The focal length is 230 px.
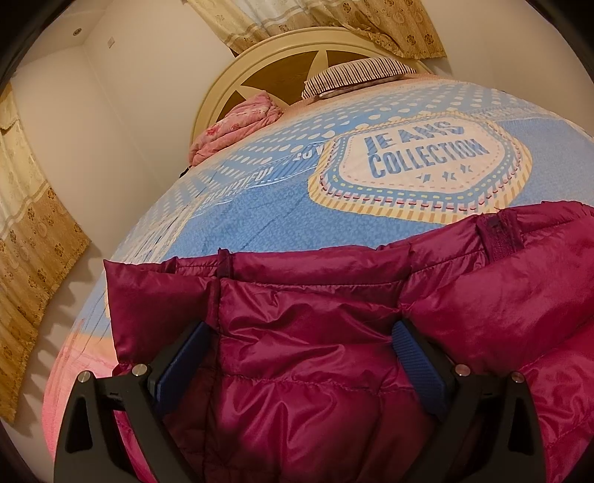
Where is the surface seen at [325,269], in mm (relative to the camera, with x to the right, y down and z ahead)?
(12, 6, 102)

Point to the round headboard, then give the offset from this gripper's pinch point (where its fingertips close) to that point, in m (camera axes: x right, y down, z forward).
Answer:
[260, 67], offset (-0.254, -1.270, 0.978)

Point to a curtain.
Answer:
(30, 223)

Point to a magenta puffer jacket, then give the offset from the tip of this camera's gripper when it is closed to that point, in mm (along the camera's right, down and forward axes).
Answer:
(316, 320), offset (7, -8, -36)

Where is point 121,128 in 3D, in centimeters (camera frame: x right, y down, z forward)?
(-162.0, -116.3, 137.0)

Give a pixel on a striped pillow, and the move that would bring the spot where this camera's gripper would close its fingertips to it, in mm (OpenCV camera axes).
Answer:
(356, 74), offset (298, -968, 749)

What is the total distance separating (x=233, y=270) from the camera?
113 mm

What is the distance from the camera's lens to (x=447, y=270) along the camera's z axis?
0.303 feet

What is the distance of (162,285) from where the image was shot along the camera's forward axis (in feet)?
0.32

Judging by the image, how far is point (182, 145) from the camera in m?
1.55

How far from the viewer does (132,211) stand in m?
1.50

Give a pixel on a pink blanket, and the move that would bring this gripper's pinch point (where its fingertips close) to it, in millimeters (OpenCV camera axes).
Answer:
(238, 123), offset (-319, -730, 894)

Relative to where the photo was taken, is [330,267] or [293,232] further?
[293,232]

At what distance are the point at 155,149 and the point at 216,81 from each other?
843mm

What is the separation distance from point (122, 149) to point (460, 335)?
7.569 ft

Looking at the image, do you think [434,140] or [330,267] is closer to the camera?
[330,267]

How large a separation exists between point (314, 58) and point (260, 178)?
4.254 feet

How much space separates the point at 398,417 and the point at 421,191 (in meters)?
0.20

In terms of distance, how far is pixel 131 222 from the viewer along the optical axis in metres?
1.48

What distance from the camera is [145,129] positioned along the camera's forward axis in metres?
1.44

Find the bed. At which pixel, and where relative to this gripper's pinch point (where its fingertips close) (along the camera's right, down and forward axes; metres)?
(260, 208), offset (-0.051, -0.097, 0.163)

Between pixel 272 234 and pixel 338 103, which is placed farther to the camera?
pixel 338 103

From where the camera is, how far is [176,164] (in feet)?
5.45
